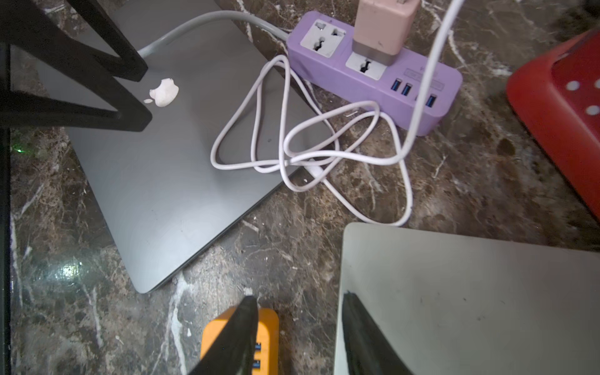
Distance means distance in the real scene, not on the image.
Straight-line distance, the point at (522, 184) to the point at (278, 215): 215mm.
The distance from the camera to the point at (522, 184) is 182mm.
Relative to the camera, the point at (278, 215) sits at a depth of 195mm.
